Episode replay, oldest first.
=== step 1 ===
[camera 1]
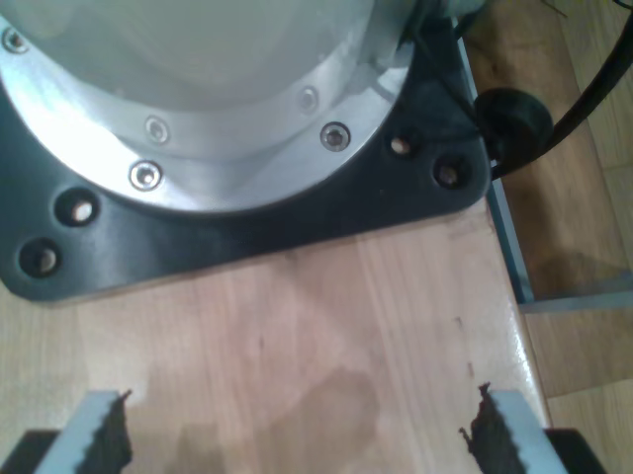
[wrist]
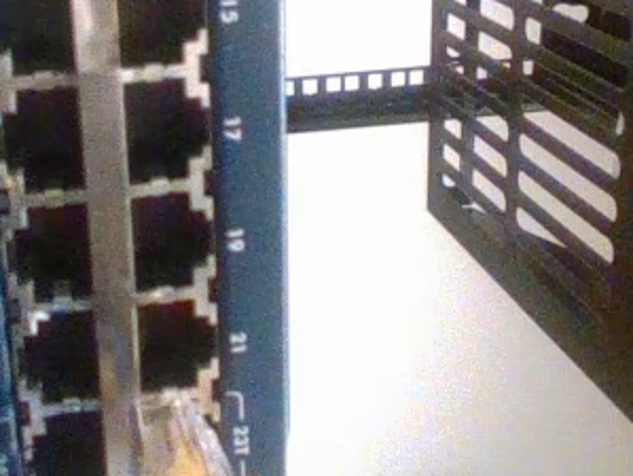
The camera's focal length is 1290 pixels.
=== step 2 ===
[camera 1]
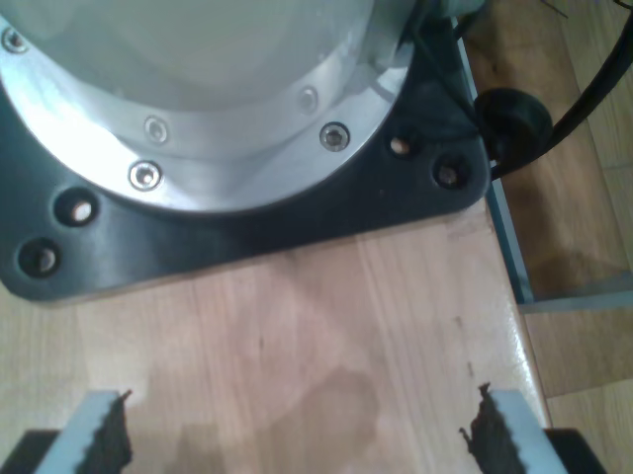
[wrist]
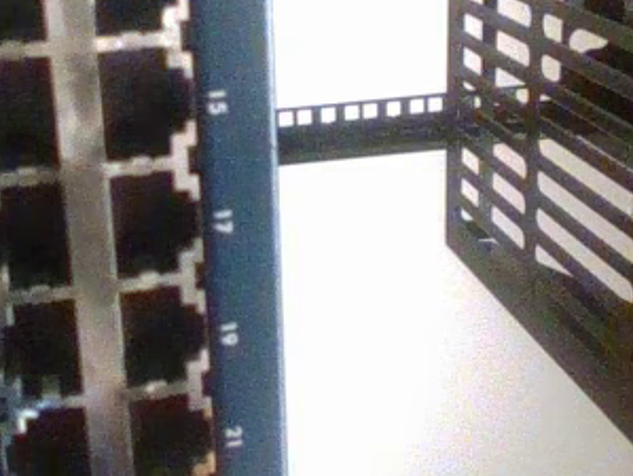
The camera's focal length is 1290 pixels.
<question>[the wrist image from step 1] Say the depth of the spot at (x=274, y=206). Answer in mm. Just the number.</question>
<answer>155</answer>
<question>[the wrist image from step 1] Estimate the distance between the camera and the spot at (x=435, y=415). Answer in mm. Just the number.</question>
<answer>3685</answer>
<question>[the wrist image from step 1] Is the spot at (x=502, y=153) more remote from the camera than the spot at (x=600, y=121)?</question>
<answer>Yep</answer>
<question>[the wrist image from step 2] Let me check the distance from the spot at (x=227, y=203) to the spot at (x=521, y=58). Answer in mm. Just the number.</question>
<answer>371</answer>
